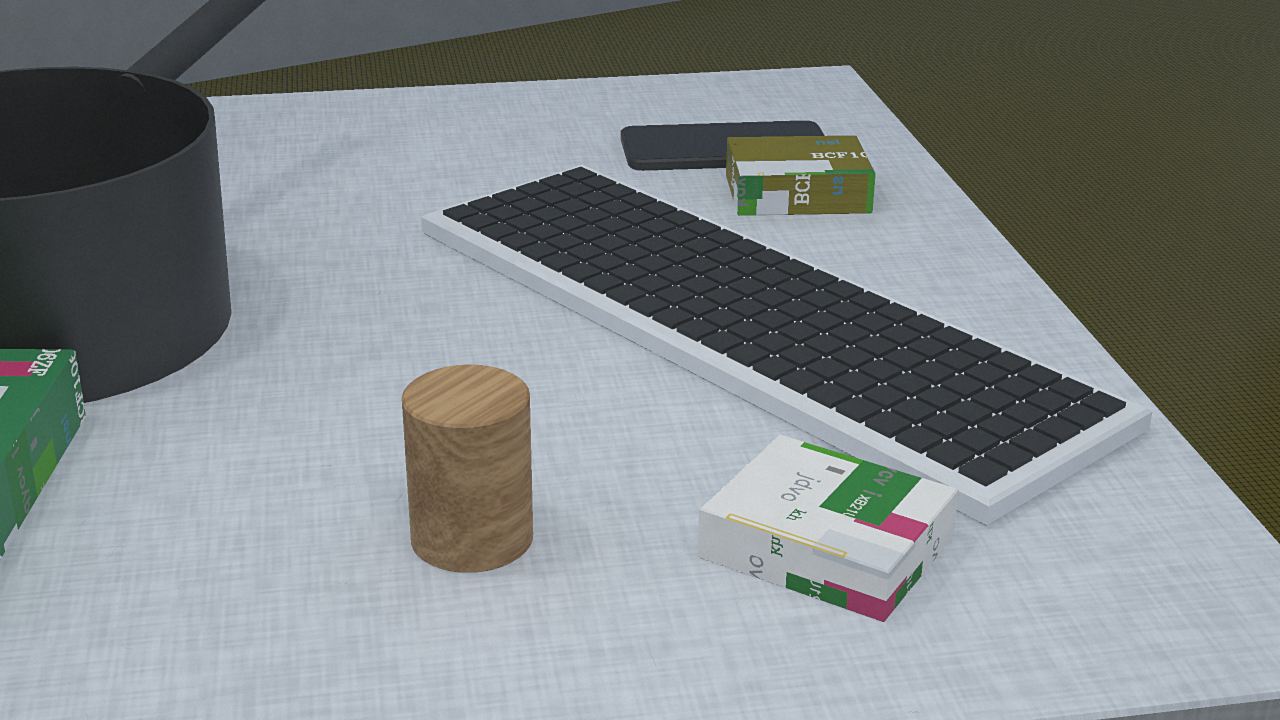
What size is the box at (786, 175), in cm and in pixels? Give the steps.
Physical size: about 9.5 cm
Opposite edges: (726, 176), (875, 174)
Size in the image = sqrt((875 - 726)^2 + (176 - 174)^2) = 149 px
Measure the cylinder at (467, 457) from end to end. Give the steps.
Physical size: about 9.0 cm
Opposite edges: (464, 365), (472, 572)
Size in the image = sqrt((472 - 464)^2 + (572 - 365)^2) = 207 px
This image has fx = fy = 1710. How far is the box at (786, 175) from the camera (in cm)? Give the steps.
Depth = focal length * physical size / size in the image = 1710 * 9.5 / 149 = 109.0 cm
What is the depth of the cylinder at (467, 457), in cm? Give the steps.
Depth = focal length * physical size / size in the image = 1710 * 9.0 / 207 = 74.3 cm
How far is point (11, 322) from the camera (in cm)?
83.7
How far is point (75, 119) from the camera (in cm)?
99.1
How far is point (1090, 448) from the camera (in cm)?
81.6
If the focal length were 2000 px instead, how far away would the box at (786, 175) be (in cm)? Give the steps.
Depth = focal length * physical size / size in the image = 2000 * 9.5 / 149 = 127.5 cm
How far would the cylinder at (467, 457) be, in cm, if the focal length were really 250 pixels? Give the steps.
Depth = focal length * physical size / size in the image = 250 * 9.0 / 207 = 10.9 cm
